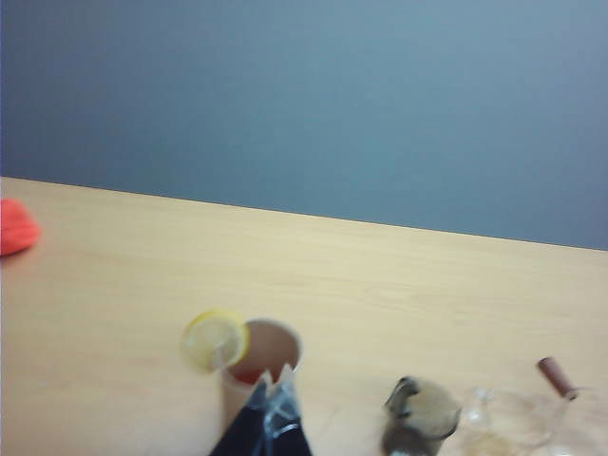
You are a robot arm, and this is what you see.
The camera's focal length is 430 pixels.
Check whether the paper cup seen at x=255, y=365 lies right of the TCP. nope
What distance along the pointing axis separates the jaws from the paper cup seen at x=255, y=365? 226 millimeters
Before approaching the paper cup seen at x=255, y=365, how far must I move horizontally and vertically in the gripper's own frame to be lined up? left: 46 millimeters, down: 227 millimeters
